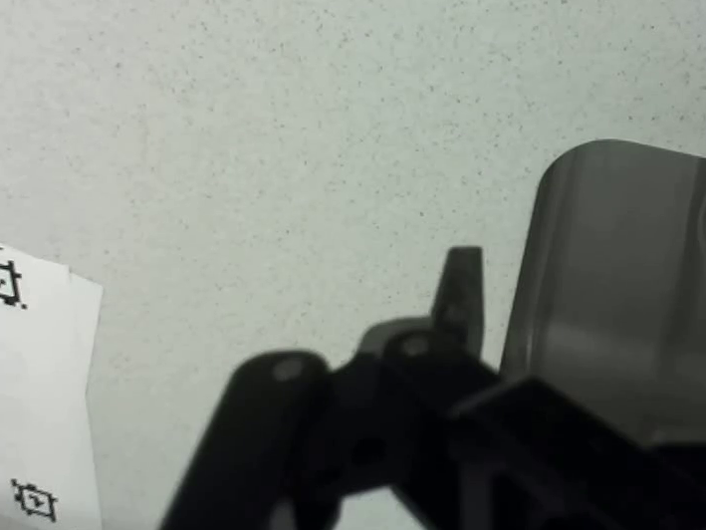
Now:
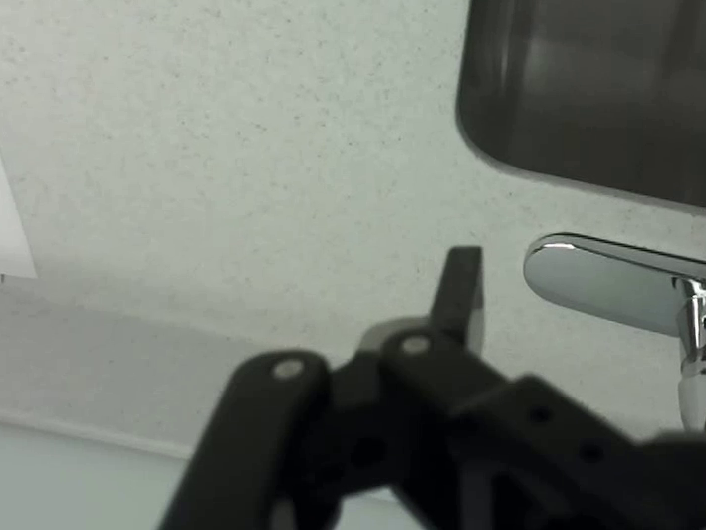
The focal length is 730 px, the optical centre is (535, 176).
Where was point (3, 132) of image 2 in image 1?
[97, 418]
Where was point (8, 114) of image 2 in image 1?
[104, 405]
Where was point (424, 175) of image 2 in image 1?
hidden
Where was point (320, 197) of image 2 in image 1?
hidden
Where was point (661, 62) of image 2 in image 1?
[666, 343]
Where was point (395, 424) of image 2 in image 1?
on the gripper
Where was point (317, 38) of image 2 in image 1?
hidden
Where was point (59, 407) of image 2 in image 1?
out of view
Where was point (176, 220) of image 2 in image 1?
hidden
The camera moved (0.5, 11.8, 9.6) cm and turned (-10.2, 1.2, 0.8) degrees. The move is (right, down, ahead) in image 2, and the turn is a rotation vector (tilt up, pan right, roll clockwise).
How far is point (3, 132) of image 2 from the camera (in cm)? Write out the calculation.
In image 1: (97, 418)
Lens distortion: small
Without the rotation = (97, 418) rotated by (10.2, -1.2, -0.8) degrees = (97, 288)
Disparity in y = 288 - 132 = 156 px
Pixels from centre = 288 - 176 = 112 px
Depth = (focal length × move down - pixels from centre × move ahead) / disparity = (730 × 11.8 - 112 × 9.6) / 156 = (8614 - 1075.2) / 156 = 7538.8 / 156 = 48.3 cm
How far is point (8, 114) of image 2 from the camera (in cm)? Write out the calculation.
In image 1: (104, 405)
Lens distortion: small
Without the rotation = (104, 405) rotated by (10.2, -1.2, -0.8) degrees = (103, 276)
Disparity in y = 276 - 114 = 162 px
Pixels from centre = 276 - 176 = 100 px
Depth = (focal length × move down - pixels from centre × move ahead) / disparity = (730 × 11.8 - 100 × 9.6) / 162 = (8614 - 960) / 162 = 7654 / 162 = 47.2 cm
